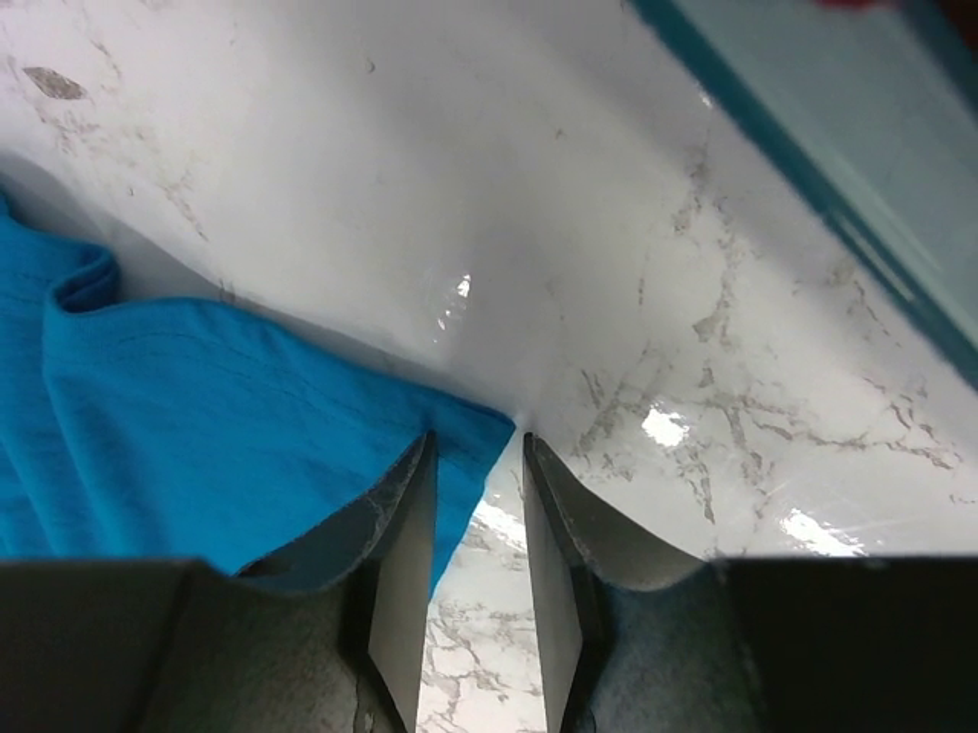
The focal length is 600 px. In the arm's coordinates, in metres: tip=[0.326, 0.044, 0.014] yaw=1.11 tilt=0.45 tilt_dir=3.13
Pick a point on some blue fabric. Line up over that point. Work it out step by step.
Blue fabric: pixel (174, 426)
Going straight down, the gripper lands at: (480, 445)
Error right in the picture ≈ -0.084 m
Error up in the picture ≈ -0.002 m
Picture right, in the arm's axes = (cos(yaw), sin(yaw)) = (cos(1.11), sin(1.11)) = (0.445, 0.896)
Picture up, in the arm's axes = (-sin(yaw), cos(yaw)) = (-0.896, 0.445)
Move = error right * picture right + error up * picture up = -0.084 * (0.445, 0.896) + (-0.002) * (-0.896, 0.445) = (-0.036, -0.076) m
Target = tip + move = (0.326, 0.044) + (-0.036, -0.076) = (0.290, -0.032) m
Length of the move = sqrt((-0.036)^2 + (-0.076)^2) = 0.084 m
Already lined up (within 0.02 m)? 0.084 >= 0.02, so no
